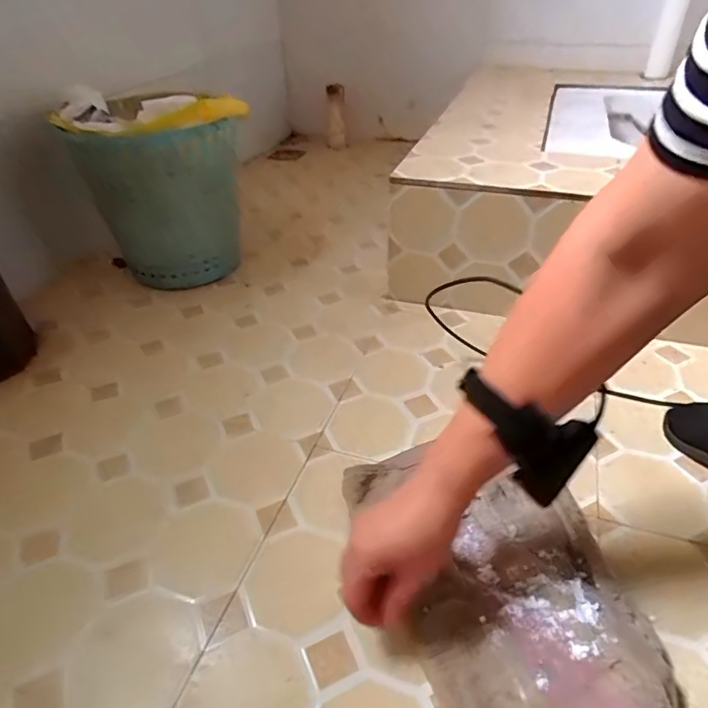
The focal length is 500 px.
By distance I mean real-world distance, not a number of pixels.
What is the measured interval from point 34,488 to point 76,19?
2.114 ft

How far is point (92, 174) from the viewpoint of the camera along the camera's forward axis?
663 mm

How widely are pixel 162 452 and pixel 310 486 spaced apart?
17.6cm

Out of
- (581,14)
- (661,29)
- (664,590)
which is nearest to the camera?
(664,590)

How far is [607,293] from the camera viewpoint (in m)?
0.306

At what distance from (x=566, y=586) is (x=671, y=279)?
255mm

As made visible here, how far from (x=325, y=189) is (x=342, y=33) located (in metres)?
0.483

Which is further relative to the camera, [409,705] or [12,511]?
[12,511]

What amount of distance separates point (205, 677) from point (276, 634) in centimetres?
6.0

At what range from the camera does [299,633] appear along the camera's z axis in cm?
41.0

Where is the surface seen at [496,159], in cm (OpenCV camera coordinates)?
(21.0, -28.7, 73.5)

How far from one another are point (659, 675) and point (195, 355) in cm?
59.3

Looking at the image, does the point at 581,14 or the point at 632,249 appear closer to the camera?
the point at 632,249

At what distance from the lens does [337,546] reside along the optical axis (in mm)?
465

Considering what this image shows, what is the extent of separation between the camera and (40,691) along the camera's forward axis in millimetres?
385

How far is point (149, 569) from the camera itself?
0.459m

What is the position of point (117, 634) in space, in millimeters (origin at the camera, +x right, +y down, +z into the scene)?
(-196, 233, 415)

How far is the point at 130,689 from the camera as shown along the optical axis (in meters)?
0.383

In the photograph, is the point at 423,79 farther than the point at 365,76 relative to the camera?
Yes

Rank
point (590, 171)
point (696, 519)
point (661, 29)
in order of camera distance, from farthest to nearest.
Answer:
point (661, 29)
point (590, 171)
point (696, 519)

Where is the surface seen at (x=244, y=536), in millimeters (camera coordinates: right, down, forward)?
(-104, 174, 477)

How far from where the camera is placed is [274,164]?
121.2 centimetres

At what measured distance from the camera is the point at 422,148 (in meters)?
0.777
